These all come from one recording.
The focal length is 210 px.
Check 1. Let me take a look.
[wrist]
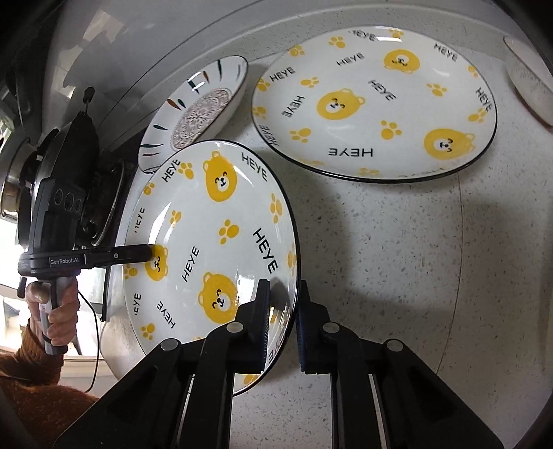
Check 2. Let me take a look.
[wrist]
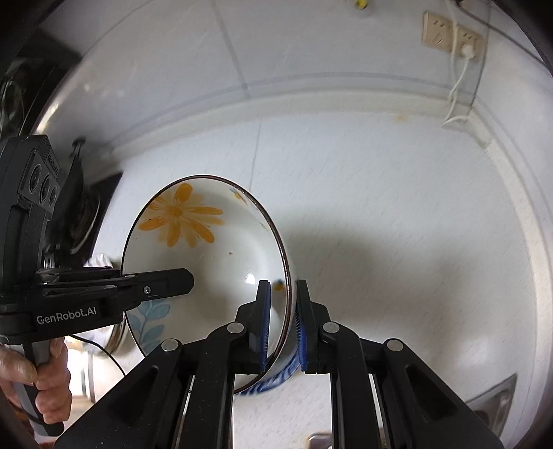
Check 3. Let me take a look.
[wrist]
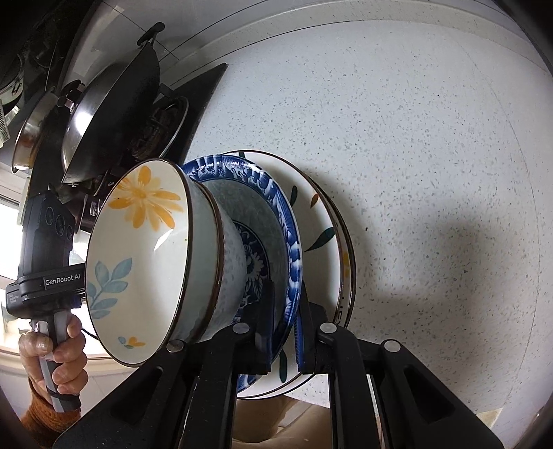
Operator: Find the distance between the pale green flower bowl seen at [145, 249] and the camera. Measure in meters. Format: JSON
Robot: {"value_m": 0.15}
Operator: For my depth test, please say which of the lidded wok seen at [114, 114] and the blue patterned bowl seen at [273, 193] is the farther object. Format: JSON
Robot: {"value": "lidded wok"}
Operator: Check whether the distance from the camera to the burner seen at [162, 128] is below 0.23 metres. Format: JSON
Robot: {"value": false}
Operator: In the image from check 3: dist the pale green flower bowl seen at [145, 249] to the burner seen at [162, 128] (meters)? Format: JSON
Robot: {"value_m": 0.32}
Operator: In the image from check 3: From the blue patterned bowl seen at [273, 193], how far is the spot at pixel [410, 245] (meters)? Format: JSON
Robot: {"value_m": 0.11}
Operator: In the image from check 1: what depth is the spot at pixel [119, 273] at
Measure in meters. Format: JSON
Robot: {"value_m": 0.25}
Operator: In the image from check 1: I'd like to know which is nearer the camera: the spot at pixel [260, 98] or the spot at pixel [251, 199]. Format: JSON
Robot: {"value": "spot at pixel [251, 199]"}
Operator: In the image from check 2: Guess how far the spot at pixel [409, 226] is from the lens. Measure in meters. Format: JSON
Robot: {"value_m": 0.26}
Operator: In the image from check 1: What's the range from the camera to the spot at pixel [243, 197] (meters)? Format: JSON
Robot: {"value_m": 0.14}
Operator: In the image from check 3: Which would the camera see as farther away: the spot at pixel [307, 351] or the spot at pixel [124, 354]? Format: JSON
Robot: {"value": "spot at pixel [124, 354]"}
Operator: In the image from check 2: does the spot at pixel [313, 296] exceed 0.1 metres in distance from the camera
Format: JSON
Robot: {"value": true}
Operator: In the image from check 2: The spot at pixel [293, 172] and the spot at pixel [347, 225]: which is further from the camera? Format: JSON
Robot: {"value": "spot at pixel [293, 172]"}
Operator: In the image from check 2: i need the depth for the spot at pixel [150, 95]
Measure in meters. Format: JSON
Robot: {"value_m": 0.37}
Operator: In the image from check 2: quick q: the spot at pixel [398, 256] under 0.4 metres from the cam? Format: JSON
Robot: {"value": true}
